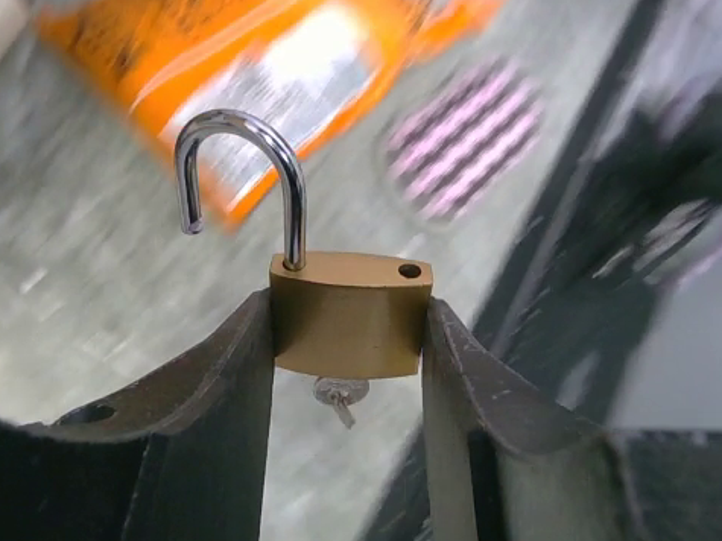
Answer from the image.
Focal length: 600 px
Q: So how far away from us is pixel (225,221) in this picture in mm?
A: 363mm
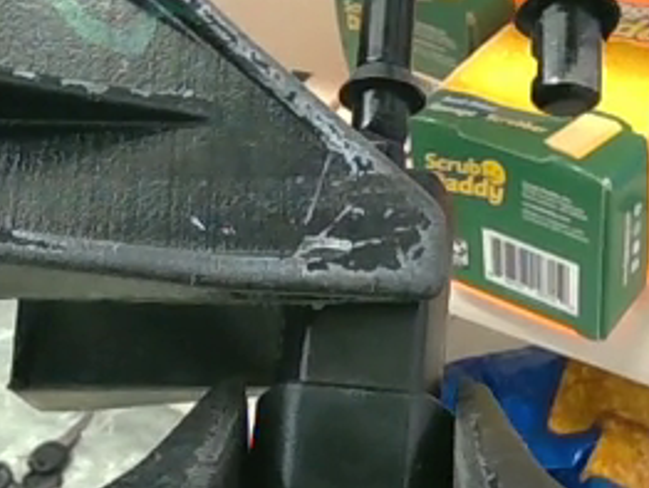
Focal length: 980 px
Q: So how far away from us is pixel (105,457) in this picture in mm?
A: 617mm
